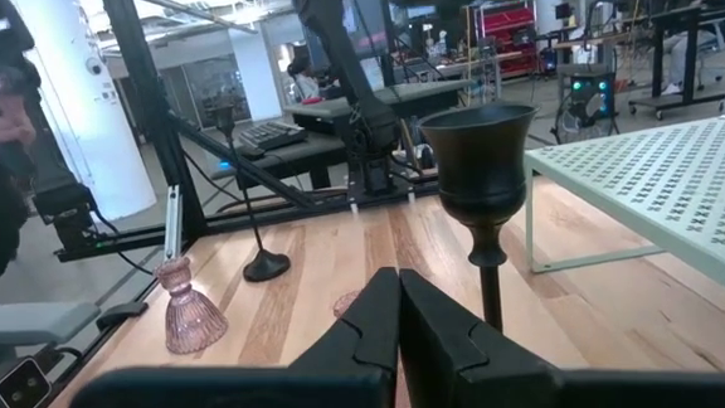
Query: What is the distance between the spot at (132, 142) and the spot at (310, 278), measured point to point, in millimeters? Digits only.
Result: 3635
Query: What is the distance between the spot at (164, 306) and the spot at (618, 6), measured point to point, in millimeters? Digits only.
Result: 4293
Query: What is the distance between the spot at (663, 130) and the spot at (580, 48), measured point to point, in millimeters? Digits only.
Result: 3968
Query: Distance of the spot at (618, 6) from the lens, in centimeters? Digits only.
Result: 354.4
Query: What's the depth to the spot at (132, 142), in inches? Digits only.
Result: 139.5
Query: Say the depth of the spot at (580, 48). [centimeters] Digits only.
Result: 373.2
